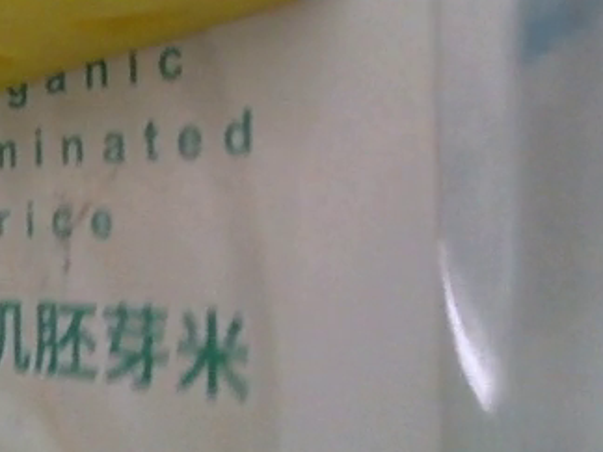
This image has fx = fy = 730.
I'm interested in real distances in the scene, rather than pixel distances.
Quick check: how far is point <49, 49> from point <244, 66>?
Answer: 1.4 cm
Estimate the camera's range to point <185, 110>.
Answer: 5.4 cm
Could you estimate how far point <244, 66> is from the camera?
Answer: 5.4 cm
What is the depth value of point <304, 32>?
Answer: 5.4 cm
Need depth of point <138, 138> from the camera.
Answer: 5.4 cm
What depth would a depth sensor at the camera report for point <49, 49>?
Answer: 4.7 cm
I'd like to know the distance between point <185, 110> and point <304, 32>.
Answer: 1.0 cm
